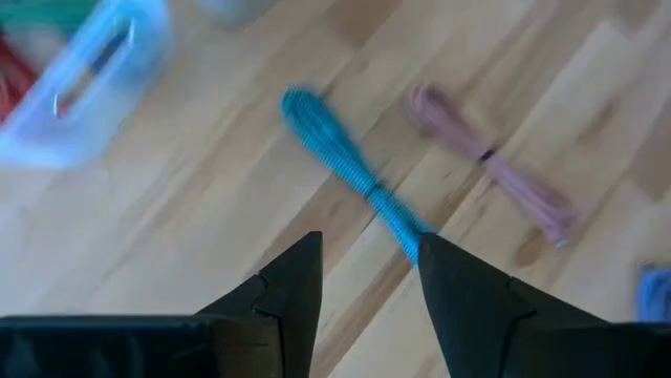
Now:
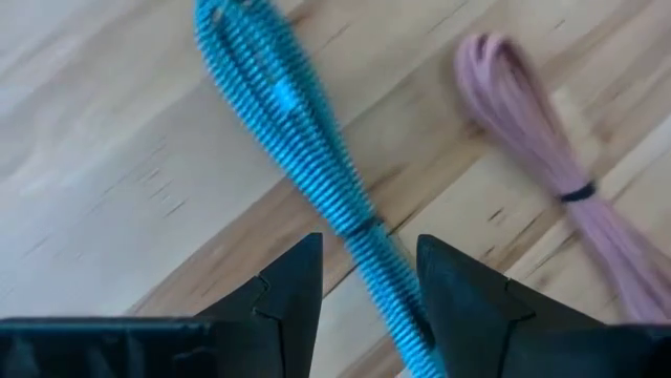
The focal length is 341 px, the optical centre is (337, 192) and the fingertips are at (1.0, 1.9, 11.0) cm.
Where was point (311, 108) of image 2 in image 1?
[339, 136]
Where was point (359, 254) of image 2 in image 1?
[376, 204]
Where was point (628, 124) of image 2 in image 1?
[511, 115]
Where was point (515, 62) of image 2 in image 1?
[435, 96]
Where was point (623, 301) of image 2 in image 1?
[530, 218]
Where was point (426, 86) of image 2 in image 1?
[394, 115]
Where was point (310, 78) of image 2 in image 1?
[336, 121]
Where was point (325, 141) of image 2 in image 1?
[348, 151]
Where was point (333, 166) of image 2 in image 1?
[356, 161]
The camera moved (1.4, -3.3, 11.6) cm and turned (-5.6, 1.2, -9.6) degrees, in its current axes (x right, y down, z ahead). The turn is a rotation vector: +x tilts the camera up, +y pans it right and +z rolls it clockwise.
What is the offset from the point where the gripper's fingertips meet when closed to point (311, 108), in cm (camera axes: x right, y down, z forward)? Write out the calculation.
Match in image 1: (339, 136)
Lens distortion: small
With the camera's turn undone = (339, 136) rotated by (5.6, -1.2, 9.6) degrees = (344, 102)
Disparity in x = 344 - 311 = 33 px
Pixels from centre = 344 - 337 = 7 px
Depth = (focal length * move right - pixels from centre * move ahead) / disparity = (341 * 1.4 - 7 * 11.6) / 33 = (477.4 - 81.2) / 33 = 396.2 / 33 = 12.0 cm
Right of the camera = (x - centre x) * depth / focal length = (311 - 337) * 12.0 / 341 = -0.9 cm
Down from the camera = (y - centre y) * depth / focal length = (108 - 192) * 12.0 / 341 = -3.0 cm
Offset = (right, down, depth) - fingertips = (-0.9, -3.0, 12.0) - (1.0, 1.9, 11.0) = (-1.9, -4.9, 1.0) cm
If I closed now, would that point be between the fingertips? no
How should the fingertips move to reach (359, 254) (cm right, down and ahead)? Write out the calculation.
Match in image 1: (376, 204)
Lens distortion: small
With the camera's turn undone = (376, 204) rotated by (5.6, -1.2, 9.6) degrees = (369, 177)
Disparity in y = 177 - 254 = -77 px
Pixels from centre = 177 - 192 = -15 px
Depth = (focal length * move down - pixels from centre * move ahead) / disparity = (341 * (-3.3) - (-15) * 11.6) / (-77) = (-1125.3 - (-174)) / (-77) = -951.3 / (-77) = 12.4 cm
Right of the camera = (x - centre x) * depth / focal length = (359 - 337) * 12.4 / 341 = 0.8 cm
Down from the camera = (y - centre y) * depth / focal length = (254 - 192) * 12.4 / 341 = 2.3 cm
Offset = (right, down, depth) - fingertips = (0.8, 2.3, 12.4) - (1.0, 1.9, 11.0) = (-0.2, 0.4, 1.4) cm
If I closed now, would that point be between the fingertips? maybe
